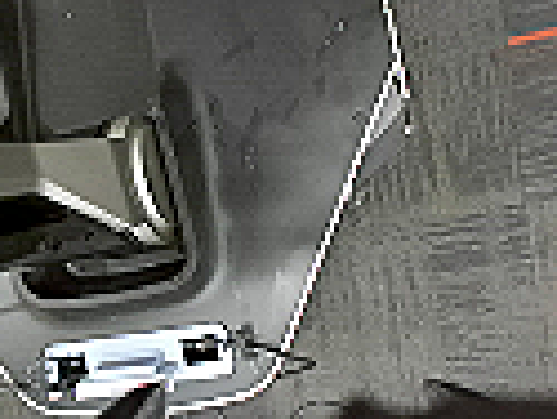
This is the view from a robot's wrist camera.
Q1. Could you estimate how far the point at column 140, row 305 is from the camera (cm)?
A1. 40.7 centimeters.

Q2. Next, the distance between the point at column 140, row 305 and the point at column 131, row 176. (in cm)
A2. 15.9 centimeters.

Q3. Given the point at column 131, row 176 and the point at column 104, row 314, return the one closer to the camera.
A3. The point at column 131, row 176.

